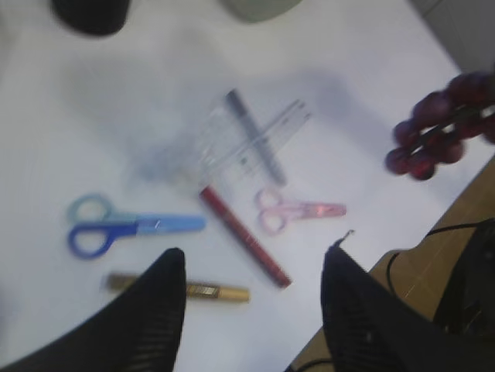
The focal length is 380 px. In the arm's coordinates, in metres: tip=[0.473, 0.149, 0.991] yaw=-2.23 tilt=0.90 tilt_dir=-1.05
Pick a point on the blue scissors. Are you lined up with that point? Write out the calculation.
Blue scissors: at (128, 229)
Going straight down, the gripper lands at: (126, 323)
Gap right in the image ≈ -0.011 m
Gap up in the image ≈ 0.078 m
Image right, in the arm's axes = (cos(yaw), sin(yaw)) = (cos(-2.23), sin(-2.23)) = (-0.612, -0.790)
Image up, in the arm's axes = (-sin(yaw), cos(yaw)) = (0.790, -0.612)
Move = gap right × image right + gap up × image up = -0.011 × (-0.612, -0.790) + 0.078 × (0.790, -0.612) = (0.068, -0.039) m
New position = tip + move = (0.473, 0.149) + (0.068, -0.039) = (0.541, 0.110) m
Distance to move = √(0.068² + (-0.039)²) = 0.078 m
Lined up (within 0.02 m)? 0.078 ≥ 0.02, so no
